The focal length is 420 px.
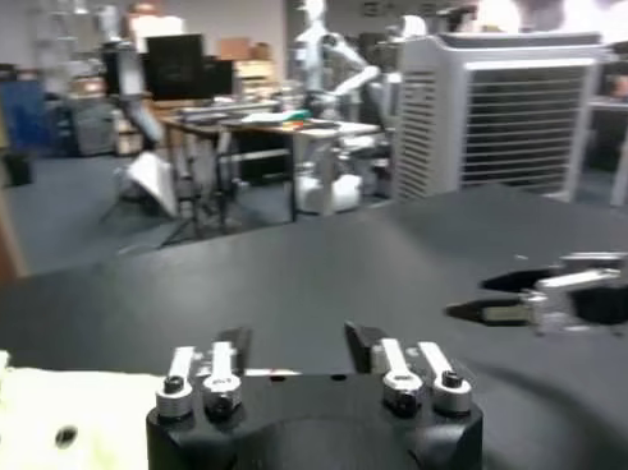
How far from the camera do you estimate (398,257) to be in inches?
25.09

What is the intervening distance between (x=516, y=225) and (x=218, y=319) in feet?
1.79

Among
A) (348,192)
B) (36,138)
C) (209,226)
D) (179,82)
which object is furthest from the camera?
(36,138)

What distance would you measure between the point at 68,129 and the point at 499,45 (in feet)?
19.97

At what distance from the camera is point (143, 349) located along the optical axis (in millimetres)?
429

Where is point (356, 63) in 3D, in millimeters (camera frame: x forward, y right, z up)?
(2785, 273, 1128)

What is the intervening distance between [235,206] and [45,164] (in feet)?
11.36

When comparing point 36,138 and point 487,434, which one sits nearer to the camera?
point 487,434

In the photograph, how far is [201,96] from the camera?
214.6 centimetres

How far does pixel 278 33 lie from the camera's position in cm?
726.3

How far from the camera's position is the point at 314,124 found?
1.91 meters

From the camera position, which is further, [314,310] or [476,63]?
[476,63]

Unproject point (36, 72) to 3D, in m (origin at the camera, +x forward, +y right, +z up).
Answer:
(6.278, -4.380, 2.573)

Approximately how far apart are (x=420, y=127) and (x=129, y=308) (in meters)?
1.32

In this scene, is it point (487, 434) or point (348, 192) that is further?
point (348, 192)

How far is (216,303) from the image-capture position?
51.5 cm

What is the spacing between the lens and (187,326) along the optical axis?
0.47 m

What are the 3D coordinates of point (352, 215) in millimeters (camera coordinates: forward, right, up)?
(813, 72, 38)

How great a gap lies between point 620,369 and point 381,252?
323 mm

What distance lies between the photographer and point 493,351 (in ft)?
1.42

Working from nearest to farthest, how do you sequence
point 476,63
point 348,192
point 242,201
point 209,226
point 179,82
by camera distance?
point 476,63 < point 179,82 < point 209,226 < point 348,192 < point 242,201

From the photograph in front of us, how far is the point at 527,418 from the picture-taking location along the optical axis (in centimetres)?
35.3

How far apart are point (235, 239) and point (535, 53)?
124.0 centimetres
